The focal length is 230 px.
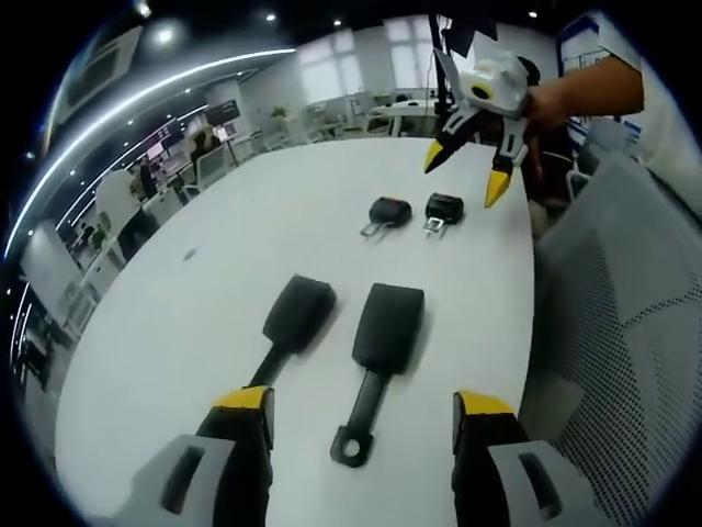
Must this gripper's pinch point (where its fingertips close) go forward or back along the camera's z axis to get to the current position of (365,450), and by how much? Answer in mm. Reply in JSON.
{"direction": "forward", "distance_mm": 23}

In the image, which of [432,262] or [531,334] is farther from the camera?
[432,262]

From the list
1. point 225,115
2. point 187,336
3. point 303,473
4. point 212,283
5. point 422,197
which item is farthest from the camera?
point 225,115

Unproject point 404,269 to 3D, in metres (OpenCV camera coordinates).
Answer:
(0.049, -0.012, 0.259)

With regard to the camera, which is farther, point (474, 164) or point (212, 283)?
point (474, 164)

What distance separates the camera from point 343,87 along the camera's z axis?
3269mm

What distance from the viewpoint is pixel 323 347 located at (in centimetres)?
21.0

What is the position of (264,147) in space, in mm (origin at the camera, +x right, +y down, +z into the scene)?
(-1577, -2187, 3158)

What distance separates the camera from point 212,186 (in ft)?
2.448

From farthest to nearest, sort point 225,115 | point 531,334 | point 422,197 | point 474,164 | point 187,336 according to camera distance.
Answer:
point 225,115
point 474,164
point 422,197
point 187,336
point 531,334

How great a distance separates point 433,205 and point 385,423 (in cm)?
27.3

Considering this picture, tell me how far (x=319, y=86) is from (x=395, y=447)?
496.2 centimetres

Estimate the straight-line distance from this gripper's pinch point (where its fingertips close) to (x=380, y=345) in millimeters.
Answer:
63

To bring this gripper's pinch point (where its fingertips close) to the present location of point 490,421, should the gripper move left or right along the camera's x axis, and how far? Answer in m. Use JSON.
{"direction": "right", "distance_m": 0.049}

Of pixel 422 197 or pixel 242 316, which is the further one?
pixel 422 197

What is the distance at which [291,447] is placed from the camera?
5.77 inches

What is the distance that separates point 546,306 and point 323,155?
0.688 m

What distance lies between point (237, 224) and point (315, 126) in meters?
3.933

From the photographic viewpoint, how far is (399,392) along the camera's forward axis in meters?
0.171

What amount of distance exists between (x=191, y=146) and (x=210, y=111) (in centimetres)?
146.7

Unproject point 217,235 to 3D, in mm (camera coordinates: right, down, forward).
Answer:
(-297, -93, 413)

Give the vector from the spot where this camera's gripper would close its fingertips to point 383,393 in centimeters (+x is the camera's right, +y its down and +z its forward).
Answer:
(1.5, 3.3, 5.7)

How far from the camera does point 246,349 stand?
220 millimetres

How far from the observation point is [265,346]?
0.723 ft

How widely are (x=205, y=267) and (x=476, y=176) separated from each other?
54.4 centimetres

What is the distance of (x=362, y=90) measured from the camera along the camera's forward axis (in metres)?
3.248

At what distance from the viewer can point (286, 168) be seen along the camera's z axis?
619mm
